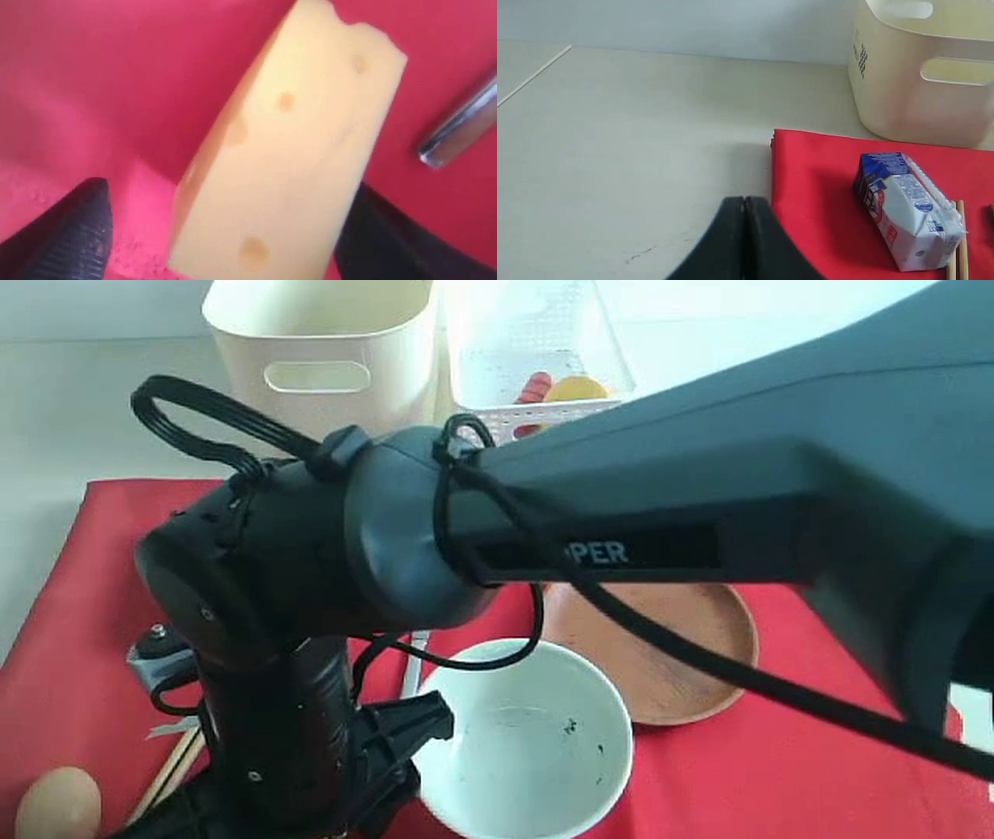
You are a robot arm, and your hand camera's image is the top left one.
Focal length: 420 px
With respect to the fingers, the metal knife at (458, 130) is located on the right.
